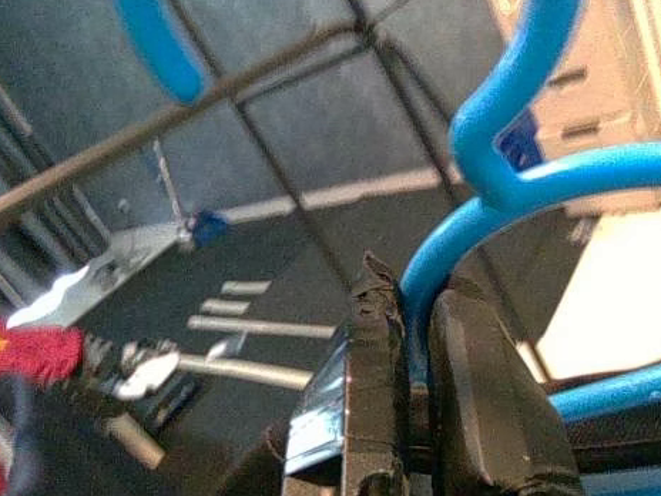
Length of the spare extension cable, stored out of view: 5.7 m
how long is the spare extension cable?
5.7 m
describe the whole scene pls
A dark gripper is in the foreground around a bright blue plastic hanger, with a thin metal frame behind it. The view is tilted, showing a dark floor, a blue-grey wall and pale drawers at the upper right. Something red and some light-coloured bars are off to the left.
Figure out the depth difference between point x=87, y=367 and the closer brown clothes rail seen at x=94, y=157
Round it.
84 centimetres behind.
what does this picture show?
A tilted wrist-camera view of a dark gripper at a blue hanger, with a metal frame and a room behind.
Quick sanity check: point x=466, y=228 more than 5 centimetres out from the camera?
yes
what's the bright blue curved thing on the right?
It looks like a blue plastic clothes hanger.
